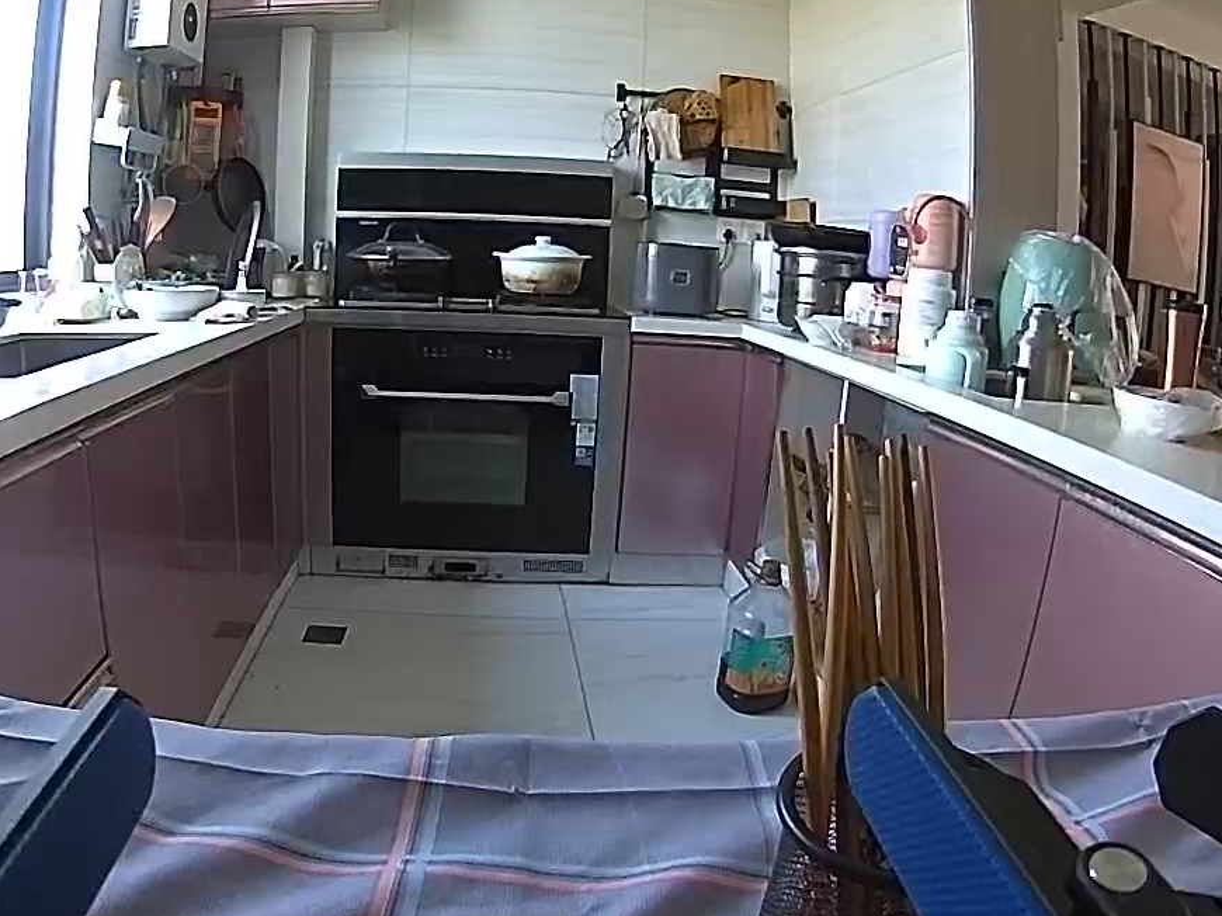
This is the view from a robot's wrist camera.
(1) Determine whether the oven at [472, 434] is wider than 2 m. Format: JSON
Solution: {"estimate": false}
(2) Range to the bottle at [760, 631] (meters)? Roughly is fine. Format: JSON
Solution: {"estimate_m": 1.8}
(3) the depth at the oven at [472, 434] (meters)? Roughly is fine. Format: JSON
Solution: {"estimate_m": 2.5}
